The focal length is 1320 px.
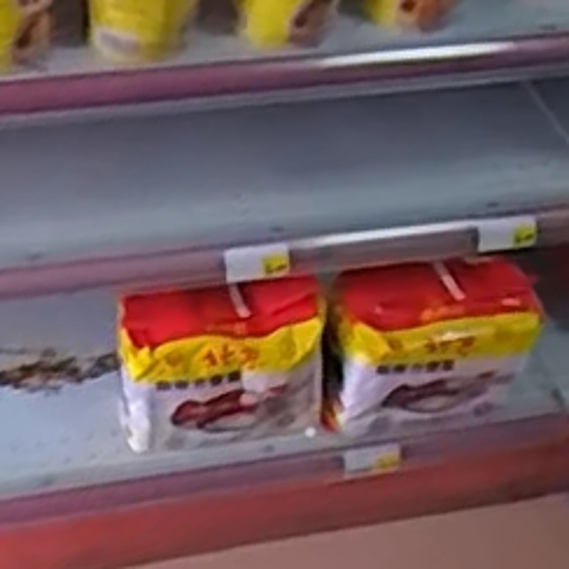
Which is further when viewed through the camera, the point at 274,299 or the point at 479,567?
the point at 479,567

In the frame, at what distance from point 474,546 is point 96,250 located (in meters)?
0.595

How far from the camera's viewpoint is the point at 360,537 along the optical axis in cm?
154.7

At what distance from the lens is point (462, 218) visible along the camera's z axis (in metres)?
1.298

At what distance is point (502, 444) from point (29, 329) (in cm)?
50.6

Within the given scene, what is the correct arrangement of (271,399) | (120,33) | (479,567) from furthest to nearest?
(479,567)
(271,399)
(120,33)

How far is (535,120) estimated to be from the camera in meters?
1.332

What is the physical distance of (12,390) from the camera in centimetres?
133.7

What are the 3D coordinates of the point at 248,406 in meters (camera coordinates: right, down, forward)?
(-0.035, 0.119, 1.280)

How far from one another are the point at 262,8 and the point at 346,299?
34.0 cm

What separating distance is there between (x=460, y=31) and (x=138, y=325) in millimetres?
394

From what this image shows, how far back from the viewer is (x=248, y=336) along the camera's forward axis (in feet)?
4.067

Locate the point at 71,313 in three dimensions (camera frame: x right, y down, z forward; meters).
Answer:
(-0.220, 0.030, 1.355)

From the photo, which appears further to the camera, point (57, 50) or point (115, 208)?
point (115, 208)

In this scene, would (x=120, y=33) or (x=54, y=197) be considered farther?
(x=54, y=197)

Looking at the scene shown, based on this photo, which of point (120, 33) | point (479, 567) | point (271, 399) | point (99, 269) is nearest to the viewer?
point (120, 33)

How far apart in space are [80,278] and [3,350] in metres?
0.246

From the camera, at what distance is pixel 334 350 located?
127.2cm

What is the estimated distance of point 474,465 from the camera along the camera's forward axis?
4.570 ft

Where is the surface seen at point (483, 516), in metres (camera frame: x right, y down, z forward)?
(0.223, 0.261, 1.499)

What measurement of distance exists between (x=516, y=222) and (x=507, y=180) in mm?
99

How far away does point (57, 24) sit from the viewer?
1.021 meters

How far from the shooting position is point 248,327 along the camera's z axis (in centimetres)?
124.6
